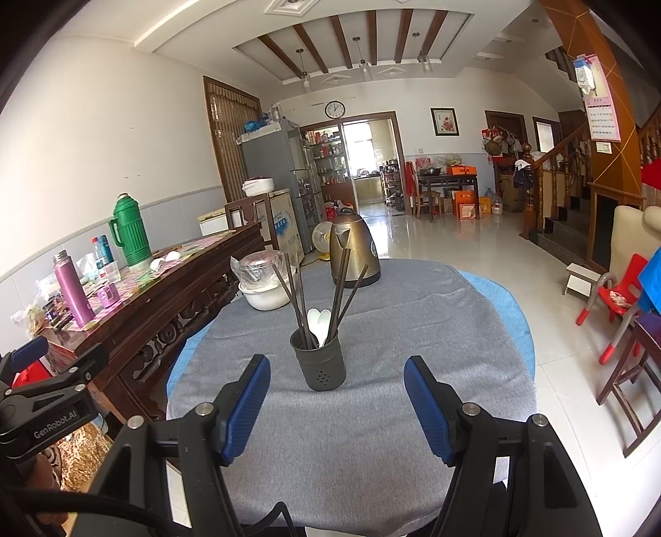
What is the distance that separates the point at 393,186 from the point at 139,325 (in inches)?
196.79

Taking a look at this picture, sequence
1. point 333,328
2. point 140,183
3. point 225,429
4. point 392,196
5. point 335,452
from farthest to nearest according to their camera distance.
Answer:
point 392,196, point 140,183, point 333,328, point 335,452, point 225,429

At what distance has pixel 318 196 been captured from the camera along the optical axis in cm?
389.8

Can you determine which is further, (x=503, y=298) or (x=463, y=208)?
(x=463, y=208)

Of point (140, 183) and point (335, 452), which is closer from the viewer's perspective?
point (335, 452)

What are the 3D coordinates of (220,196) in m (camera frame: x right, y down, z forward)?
(-1.230, -1.024, 2.412)

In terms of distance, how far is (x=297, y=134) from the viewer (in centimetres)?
308.8

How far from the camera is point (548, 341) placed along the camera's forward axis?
1065 mm

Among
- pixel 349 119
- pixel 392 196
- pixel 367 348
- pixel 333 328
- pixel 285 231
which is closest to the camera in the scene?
pixel 333 328

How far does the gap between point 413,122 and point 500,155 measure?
181.7 cm

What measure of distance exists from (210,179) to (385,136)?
11.388 ft

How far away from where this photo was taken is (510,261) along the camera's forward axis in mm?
2047

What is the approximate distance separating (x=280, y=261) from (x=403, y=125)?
14.700 feet

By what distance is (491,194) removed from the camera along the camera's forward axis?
3.895 metres

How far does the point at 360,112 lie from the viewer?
3796mm

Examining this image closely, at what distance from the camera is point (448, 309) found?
57.0 cm

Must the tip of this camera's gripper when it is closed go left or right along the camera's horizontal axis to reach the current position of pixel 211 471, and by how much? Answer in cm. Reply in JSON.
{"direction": "left", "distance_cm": 3.5}

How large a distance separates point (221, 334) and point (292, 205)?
253.7 cm

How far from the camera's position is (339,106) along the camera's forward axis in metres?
3.782

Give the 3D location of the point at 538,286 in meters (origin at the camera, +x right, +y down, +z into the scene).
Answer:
(1.654, -0.042, 1.568)

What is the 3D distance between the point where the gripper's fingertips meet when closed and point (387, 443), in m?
0.263

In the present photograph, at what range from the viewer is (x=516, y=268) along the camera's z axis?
1908 mm

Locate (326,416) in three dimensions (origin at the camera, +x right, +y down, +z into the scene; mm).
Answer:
(-12, 201, 373)

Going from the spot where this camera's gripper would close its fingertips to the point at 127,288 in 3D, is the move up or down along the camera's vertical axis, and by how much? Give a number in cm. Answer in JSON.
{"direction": "up", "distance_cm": 4.3}

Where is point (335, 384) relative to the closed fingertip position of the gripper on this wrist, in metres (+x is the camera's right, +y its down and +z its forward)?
(0.000, 0.126, 0.292)

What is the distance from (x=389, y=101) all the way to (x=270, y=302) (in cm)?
466.9

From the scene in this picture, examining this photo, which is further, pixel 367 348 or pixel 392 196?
pixel 392 196
